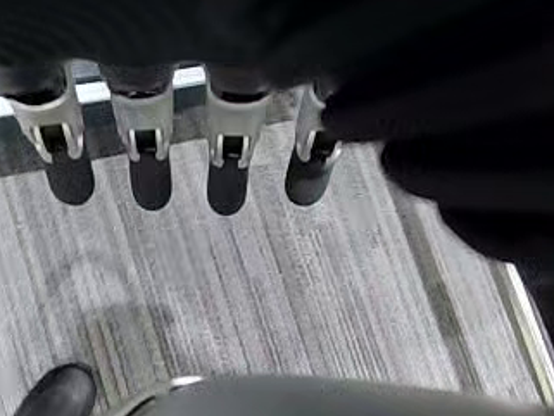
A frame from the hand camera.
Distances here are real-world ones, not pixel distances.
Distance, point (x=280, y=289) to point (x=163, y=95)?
19.3 in
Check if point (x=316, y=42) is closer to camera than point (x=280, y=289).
Yes
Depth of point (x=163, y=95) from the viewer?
6.3 in
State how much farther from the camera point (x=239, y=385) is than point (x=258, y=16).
1.9 in
